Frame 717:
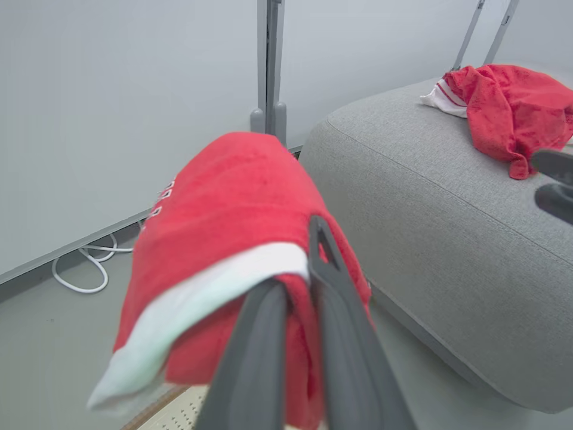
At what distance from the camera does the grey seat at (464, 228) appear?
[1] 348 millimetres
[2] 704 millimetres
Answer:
1
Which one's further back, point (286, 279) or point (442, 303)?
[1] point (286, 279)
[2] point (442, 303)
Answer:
2
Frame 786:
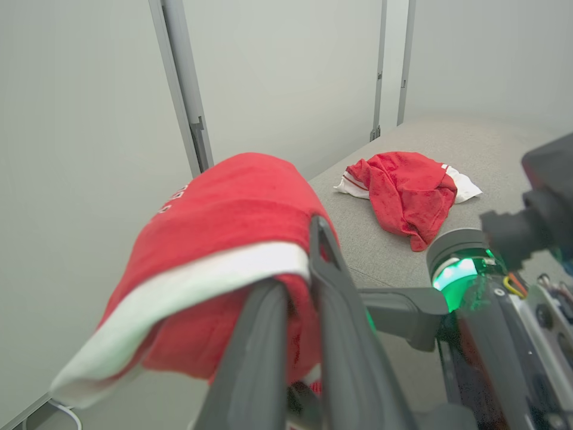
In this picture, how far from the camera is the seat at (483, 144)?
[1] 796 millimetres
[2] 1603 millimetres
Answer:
1
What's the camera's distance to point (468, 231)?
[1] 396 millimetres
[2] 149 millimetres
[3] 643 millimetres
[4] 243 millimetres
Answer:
2
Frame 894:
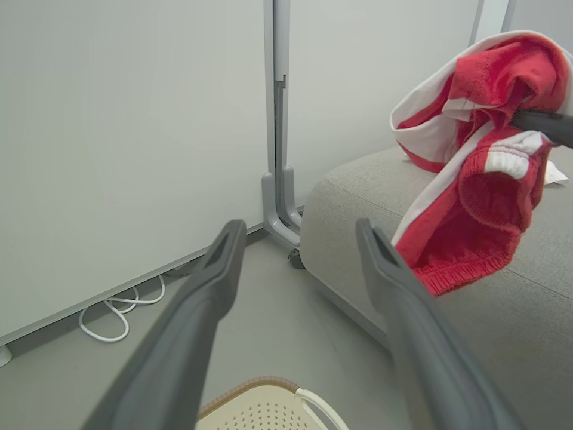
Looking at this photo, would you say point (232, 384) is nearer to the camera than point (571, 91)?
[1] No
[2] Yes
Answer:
1
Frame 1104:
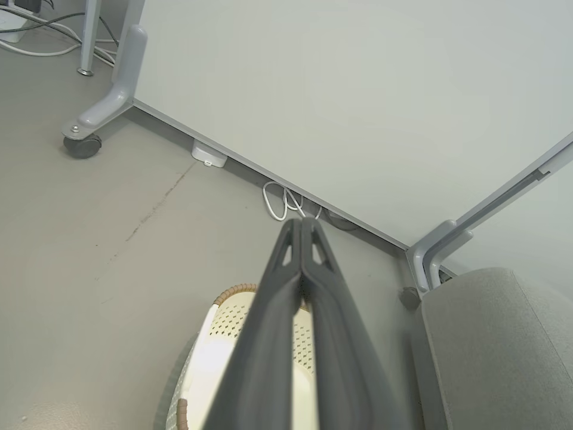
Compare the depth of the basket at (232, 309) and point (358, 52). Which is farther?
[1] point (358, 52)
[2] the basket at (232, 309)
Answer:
1
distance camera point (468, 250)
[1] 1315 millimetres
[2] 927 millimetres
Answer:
2
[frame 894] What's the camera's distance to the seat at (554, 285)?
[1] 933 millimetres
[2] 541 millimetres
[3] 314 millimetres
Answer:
3
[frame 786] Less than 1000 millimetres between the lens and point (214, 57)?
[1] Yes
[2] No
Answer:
1
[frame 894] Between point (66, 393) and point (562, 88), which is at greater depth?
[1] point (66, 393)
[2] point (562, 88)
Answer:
1
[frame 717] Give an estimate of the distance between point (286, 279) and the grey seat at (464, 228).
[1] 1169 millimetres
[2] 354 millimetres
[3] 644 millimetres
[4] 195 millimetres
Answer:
2
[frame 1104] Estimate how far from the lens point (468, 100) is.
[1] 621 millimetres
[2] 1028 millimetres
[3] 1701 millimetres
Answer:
1
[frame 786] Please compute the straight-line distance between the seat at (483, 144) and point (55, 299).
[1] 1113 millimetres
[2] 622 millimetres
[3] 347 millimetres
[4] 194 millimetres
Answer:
1
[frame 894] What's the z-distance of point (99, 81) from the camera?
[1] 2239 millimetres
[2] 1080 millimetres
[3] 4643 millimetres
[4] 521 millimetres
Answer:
4
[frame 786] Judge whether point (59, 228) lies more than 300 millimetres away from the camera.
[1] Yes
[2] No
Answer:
1
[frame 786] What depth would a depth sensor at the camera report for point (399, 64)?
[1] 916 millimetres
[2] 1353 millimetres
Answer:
2
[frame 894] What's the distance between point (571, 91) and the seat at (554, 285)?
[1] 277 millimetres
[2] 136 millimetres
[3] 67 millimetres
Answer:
1
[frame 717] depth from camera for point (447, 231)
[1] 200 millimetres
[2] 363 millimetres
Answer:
2
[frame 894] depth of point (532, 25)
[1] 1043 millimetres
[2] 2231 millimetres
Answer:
1
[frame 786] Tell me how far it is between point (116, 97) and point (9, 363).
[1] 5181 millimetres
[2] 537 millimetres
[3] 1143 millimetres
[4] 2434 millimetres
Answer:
2
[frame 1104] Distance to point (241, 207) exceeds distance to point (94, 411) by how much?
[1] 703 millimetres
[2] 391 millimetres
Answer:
2
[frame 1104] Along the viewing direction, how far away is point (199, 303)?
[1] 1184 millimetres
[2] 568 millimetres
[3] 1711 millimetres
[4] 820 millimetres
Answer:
2
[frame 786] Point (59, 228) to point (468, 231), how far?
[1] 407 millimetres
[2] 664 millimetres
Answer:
2
